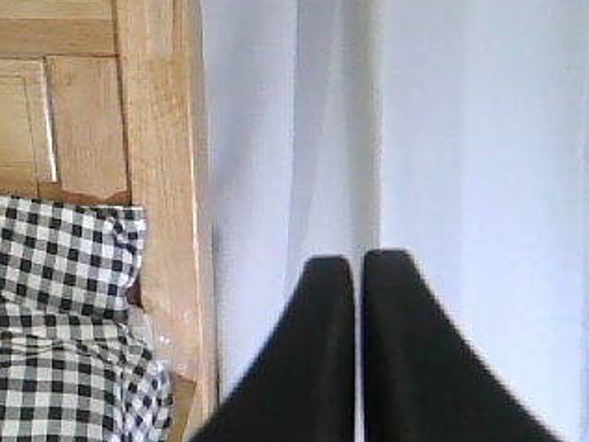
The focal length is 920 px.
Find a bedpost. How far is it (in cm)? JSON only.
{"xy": [149, 52], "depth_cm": 79.3}
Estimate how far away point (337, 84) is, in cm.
92.0
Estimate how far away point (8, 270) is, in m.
0.811
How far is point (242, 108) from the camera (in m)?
0.943
